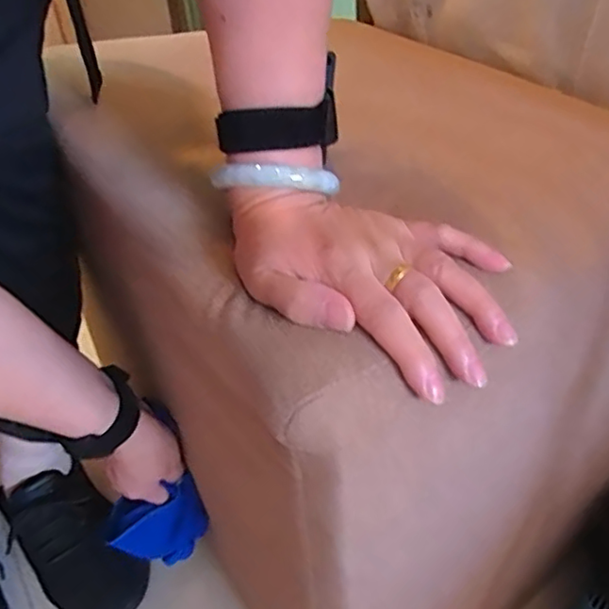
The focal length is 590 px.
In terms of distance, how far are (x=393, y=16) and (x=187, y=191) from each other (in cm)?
46.0

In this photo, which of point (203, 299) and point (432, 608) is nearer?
point (203, 299)

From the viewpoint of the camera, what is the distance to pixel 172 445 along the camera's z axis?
1.694 feet

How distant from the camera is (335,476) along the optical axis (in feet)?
0.83

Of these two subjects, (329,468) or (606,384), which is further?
(606,384)

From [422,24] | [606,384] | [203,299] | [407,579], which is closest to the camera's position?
[203,299]

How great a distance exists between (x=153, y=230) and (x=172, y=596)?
0.42 meters

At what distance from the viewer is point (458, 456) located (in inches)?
11.66

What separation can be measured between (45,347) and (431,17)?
520 millimetres

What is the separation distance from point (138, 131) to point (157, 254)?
154 millimetres

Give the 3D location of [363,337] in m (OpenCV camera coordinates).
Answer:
(0.028, 0.015, 0.262)

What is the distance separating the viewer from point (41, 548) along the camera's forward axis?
0.61m

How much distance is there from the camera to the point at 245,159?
313mm

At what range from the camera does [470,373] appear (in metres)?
0.26

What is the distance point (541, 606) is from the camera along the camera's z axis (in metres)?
0.53

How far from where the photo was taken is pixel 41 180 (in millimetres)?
469

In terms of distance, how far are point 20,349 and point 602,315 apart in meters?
0.35

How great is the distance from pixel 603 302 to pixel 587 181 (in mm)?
78

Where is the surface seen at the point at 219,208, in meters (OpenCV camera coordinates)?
(-0.047, -0.056, 0.353)

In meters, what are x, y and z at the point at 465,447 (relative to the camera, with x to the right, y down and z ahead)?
(0.085, 0.075, 0.296)

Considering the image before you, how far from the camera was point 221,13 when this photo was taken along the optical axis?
11.55 inches

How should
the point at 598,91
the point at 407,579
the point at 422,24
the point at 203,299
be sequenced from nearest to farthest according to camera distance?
1. the point at 203,299
2. the point at 407,579
3. the point at 598,91
4. the point at 422,24

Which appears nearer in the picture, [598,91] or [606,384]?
[606,384]
